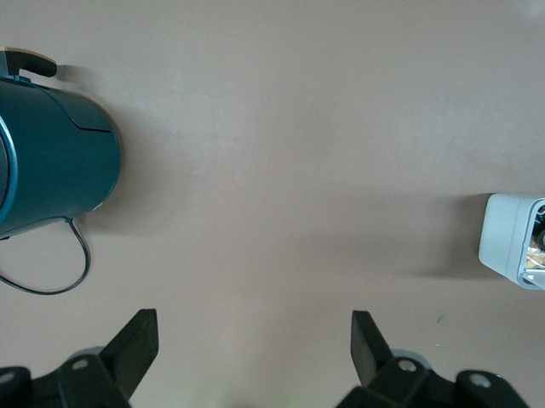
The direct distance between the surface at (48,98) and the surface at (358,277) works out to 60 cm.
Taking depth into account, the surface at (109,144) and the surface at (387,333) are 64 cm apart.
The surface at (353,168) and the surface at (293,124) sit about 14 cm from each other.
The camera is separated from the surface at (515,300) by 66 cm.
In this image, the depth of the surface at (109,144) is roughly 57 cm.
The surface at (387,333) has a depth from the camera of 67 cm.
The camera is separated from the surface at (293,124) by 61 cm.
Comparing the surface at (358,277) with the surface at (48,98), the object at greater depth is the surface at (358,277).
